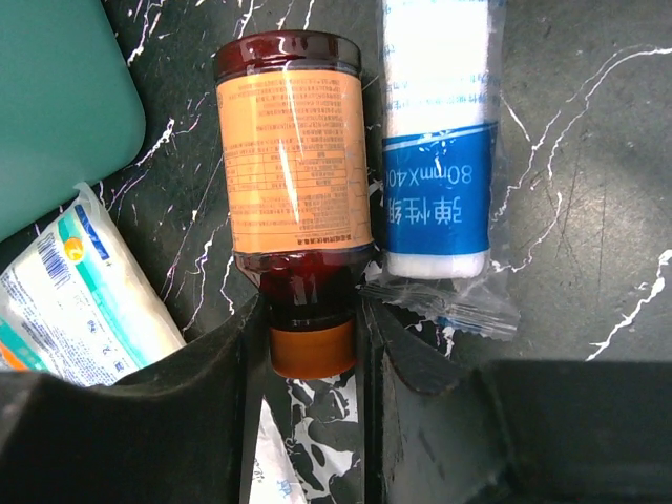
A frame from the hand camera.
farther from lens, the spot at (495, 110) or the spot at (188, 125) = the spot at (188, 125)
lens-to-spot at (36, 67) distance = 4.5 inches
distance camera to the spot at (35, 277) = 6.9 inches
closer to viewer the spot at (455, 280) vs the spot at (270, 56) = the spot at (270, 56)
the spot at (371, 55) distance to camera = 5.5 inches
